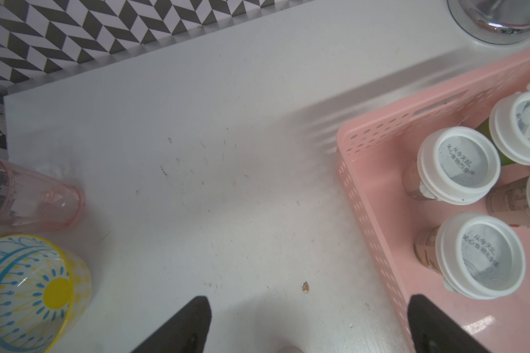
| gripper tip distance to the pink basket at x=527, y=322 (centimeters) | 32.2 |
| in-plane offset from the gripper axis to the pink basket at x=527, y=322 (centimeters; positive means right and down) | 26.9, 15.7 |
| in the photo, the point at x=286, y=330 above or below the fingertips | below |
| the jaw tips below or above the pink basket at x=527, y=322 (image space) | above |
